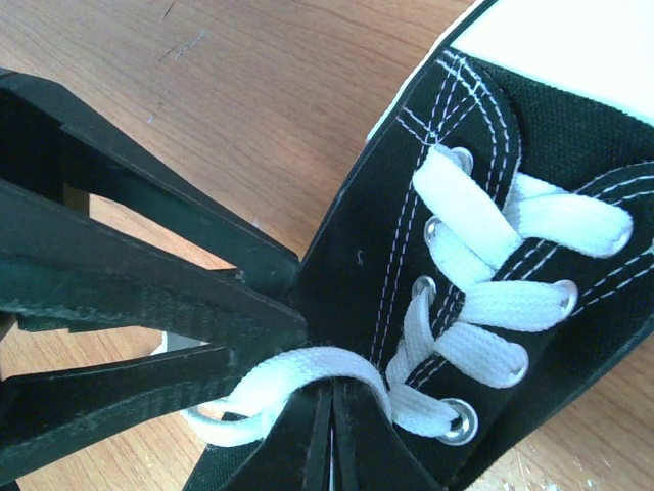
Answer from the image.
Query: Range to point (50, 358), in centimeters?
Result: I'd estimate 22.1 centimeters.
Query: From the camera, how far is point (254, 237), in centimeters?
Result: The depth is 10.4 centimeters.
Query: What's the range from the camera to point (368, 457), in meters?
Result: 0.054 meters or so.
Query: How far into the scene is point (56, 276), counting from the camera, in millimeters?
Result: I'd estimate 57 millimeters.
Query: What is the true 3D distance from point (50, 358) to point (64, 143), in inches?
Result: Close to 7.3 inches.
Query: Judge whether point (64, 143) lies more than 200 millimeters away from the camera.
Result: no
